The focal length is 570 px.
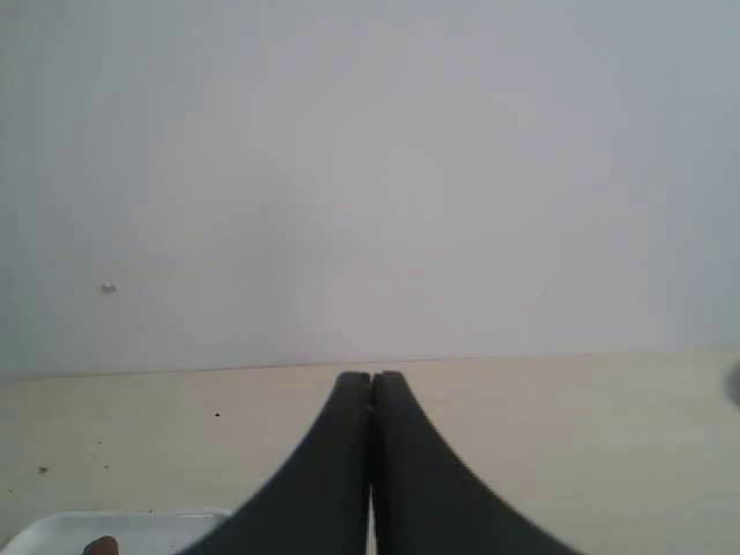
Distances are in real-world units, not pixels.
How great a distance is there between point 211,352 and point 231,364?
3.1 centimetres

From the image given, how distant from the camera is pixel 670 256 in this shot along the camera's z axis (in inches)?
26.62

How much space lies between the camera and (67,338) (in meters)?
0.73

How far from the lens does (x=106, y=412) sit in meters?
0.66

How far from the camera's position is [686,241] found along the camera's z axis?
0.67 m

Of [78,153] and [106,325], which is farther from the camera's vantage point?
[106,325]

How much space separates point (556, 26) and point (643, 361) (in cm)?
39.4

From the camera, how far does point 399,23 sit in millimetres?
601

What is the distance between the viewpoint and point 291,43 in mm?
609

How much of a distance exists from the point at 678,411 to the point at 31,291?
2.441 ft

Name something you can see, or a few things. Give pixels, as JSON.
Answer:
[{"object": "date", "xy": [101, 546]}]

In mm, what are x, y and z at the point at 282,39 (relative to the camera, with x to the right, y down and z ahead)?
(-91, -230, 609)

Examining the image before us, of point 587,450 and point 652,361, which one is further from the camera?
point 652,361

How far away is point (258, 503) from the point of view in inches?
2.81

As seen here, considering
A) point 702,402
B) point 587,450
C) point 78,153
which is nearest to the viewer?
point 587,450

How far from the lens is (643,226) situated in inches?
26.19

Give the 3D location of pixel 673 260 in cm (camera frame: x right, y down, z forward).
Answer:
(36.0, 0.6, 67.8)

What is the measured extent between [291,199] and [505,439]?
13.67 inches
